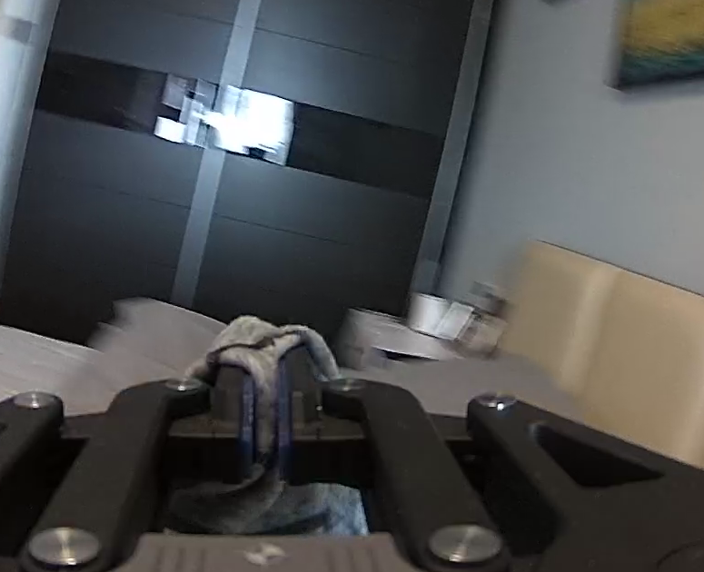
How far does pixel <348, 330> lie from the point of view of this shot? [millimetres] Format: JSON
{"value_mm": 2497}
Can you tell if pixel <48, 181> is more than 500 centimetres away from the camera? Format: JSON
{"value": false}
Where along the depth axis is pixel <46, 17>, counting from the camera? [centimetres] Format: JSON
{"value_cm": 233.0}
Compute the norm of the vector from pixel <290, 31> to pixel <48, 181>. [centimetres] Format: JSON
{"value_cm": 110.7}
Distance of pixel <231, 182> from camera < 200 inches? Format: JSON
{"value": true}
